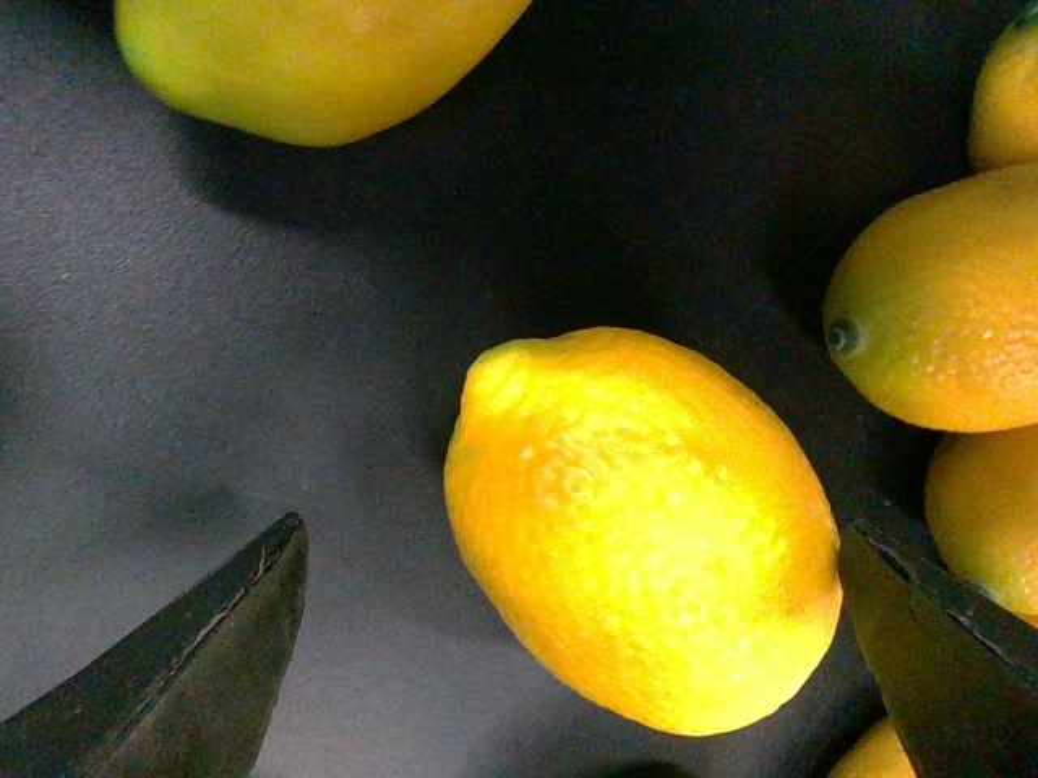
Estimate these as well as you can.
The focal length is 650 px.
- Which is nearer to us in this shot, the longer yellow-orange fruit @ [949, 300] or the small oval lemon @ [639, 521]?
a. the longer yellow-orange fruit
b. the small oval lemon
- b
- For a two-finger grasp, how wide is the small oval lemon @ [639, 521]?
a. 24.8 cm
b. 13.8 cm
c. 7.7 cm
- c
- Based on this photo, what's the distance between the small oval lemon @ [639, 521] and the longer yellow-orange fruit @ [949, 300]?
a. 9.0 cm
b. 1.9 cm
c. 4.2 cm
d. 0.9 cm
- a
